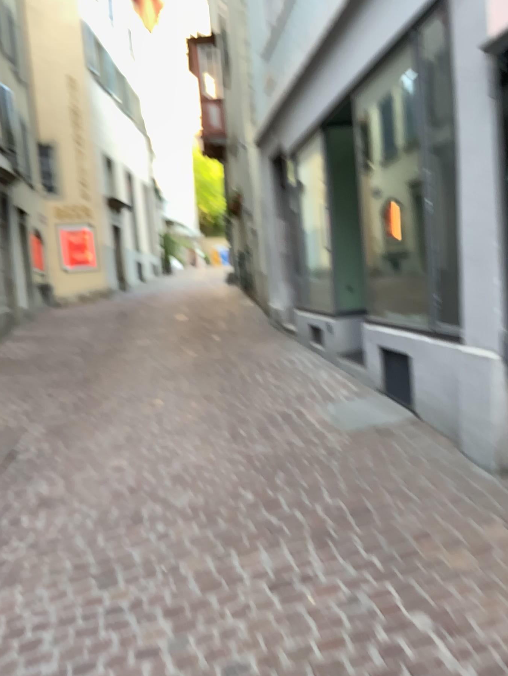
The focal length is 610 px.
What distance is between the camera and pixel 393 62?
3976 mm

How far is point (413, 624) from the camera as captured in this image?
81.0 inches

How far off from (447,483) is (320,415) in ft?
5.09

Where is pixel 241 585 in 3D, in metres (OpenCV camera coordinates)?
(-0.05, 0.99, 2.45)

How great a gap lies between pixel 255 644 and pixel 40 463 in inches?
106

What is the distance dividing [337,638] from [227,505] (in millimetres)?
1222

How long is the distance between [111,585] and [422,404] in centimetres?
230

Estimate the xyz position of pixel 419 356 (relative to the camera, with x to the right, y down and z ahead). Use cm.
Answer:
(108, 12, 399)

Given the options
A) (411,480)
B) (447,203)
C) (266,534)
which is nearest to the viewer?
(266,534)

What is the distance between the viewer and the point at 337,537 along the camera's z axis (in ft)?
8.90

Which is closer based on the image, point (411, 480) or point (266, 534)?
point (266, 534)

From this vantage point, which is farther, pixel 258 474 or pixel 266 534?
pixel 258 474

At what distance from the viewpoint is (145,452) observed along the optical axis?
422 centimetres

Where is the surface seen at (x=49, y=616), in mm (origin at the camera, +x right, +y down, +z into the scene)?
(-831, 1129, 2495)

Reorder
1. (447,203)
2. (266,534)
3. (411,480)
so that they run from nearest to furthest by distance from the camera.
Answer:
(266,534), (411,480), (447,203)

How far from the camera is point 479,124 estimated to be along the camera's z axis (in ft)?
9.56

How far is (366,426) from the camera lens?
13.5ft

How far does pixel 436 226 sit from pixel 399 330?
988 millimetres

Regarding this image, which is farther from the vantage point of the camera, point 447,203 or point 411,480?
point 447,203

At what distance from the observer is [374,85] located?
4.40 m

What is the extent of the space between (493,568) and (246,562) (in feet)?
3.21

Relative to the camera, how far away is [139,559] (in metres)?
2.79

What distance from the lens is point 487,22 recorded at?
9.01 ft
